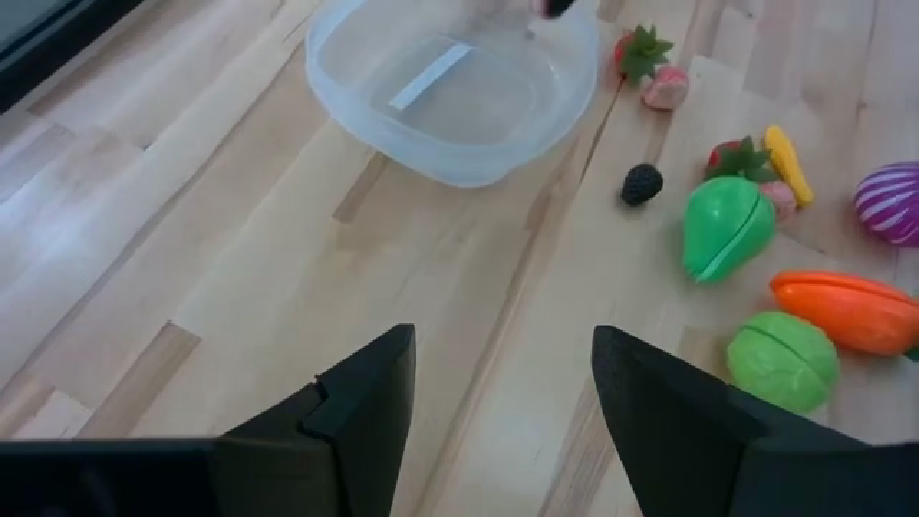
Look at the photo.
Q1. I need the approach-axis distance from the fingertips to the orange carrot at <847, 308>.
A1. about 5 in

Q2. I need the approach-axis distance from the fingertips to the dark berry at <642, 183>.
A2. about 8 in

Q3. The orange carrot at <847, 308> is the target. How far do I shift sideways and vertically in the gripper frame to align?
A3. right by 8 in, down by 2 in

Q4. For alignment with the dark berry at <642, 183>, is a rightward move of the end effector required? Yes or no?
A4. yes

